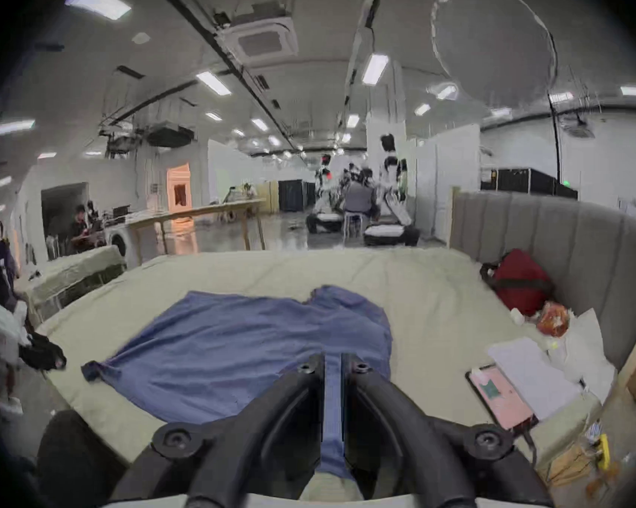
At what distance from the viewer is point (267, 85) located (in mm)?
5777

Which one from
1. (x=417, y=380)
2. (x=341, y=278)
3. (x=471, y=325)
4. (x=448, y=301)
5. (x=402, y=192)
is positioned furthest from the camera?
(x=402, y=192)

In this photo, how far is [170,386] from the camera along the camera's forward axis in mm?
277

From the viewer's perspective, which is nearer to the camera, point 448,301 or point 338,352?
point 338,352

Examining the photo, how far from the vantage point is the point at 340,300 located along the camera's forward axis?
0.56 m

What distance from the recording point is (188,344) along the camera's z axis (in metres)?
0.40

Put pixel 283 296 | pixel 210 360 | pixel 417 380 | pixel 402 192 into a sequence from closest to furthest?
1. pixel 417 380
2. pixel 210 360
3. pixel 283 296
4. pixel 402 192

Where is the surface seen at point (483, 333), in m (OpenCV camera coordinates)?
(0.387, 0.184, 0.369)

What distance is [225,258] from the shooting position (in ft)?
3.71

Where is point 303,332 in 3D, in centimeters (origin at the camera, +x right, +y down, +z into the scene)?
(-3.3, 17.3, 44.4)

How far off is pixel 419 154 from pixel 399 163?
167.1cm

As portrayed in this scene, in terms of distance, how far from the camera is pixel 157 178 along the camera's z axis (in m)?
6.26

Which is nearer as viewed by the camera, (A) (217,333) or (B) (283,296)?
(A) (217,333)

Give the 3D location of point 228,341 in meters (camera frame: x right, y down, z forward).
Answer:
(-0.203, 0.193, 0.422)

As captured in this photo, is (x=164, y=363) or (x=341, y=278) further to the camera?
(x=341, y=278)

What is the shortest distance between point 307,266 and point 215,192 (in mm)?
7240

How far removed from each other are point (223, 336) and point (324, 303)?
0.883ft

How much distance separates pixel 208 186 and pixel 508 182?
8201mm

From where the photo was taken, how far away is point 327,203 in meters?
4.06

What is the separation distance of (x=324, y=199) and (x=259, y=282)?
336.6cm

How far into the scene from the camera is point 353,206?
3.13 meters

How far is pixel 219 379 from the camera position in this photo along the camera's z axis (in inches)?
12.25

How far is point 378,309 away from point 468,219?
0.77 m
